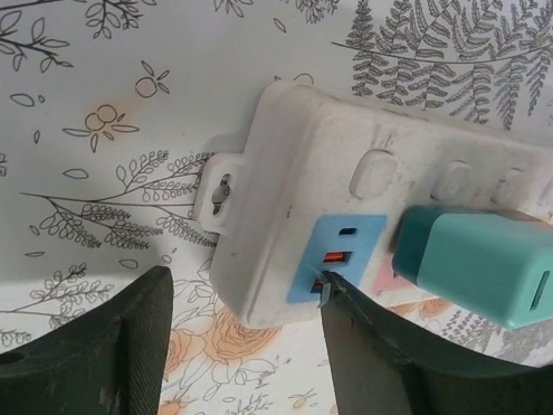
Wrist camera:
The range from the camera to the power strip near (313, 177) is 12.6 cm.
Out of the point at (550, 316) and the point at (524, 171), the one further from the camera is the point at (524, 171).
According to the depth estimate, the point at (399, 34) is 15.8 cm from the camera.
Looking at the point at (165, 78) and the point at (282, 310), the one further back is the point at (282, 310).
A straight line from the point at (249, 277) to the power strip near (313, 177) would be 3.8 cm long.
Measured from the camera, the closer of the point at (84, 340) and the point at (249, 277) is the point at (84, 340).
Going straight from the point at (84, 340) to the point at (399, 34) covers 14.1 cm.
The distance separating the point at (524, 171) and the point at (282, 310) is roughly 12.2 cm.
